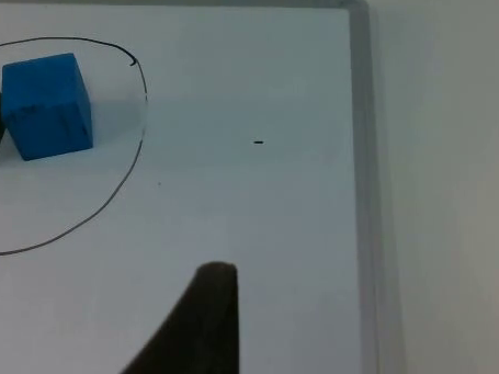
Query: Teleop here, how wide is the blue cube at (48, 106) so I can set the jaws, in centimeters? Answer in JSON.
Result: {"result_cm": 6.0}
